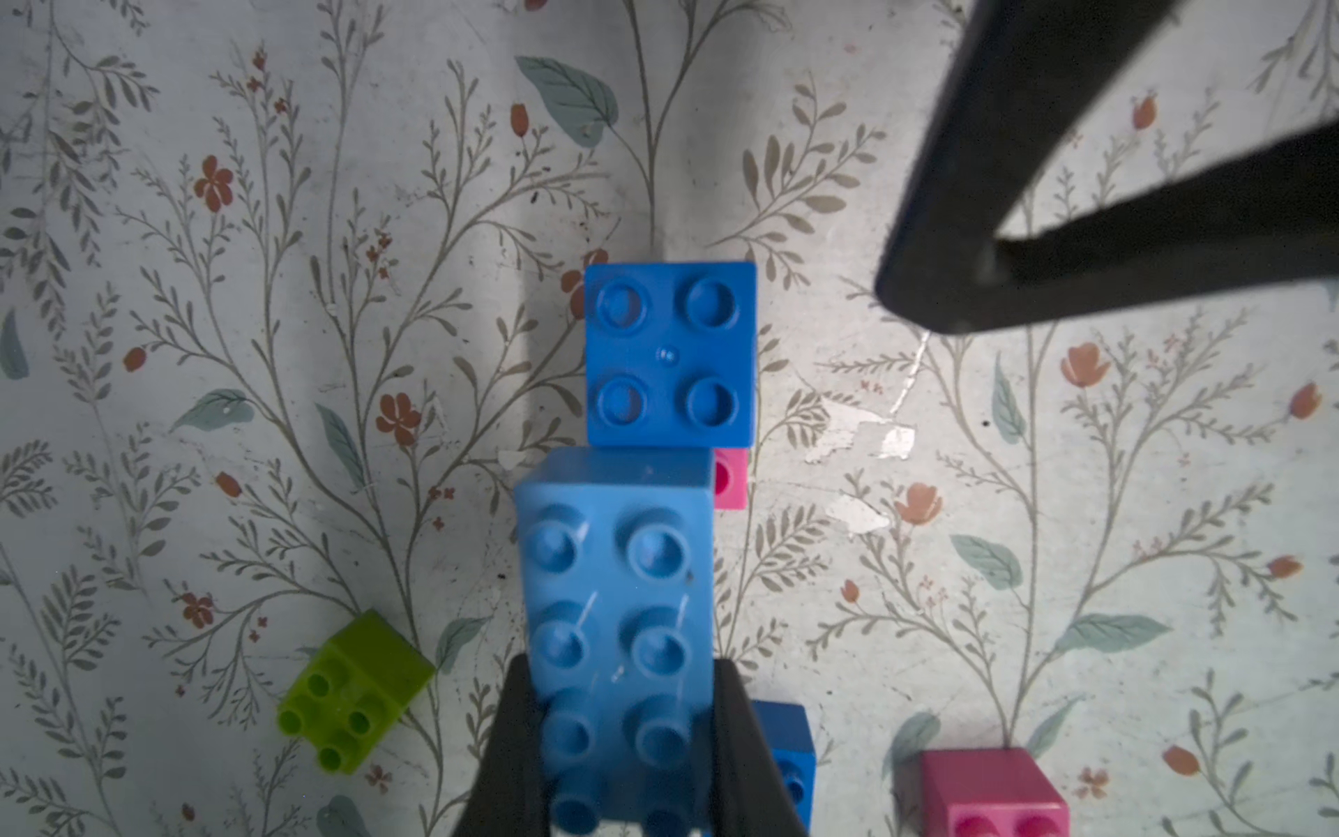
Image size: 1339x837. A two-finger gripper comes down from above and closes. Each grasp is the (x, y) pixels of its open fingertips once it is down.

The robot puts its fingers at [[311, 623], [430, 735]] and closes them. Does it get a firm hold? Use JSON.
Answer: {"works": true}

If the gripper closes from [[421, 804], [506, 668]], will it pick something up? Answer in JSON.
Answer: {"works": false, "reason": "misses"}

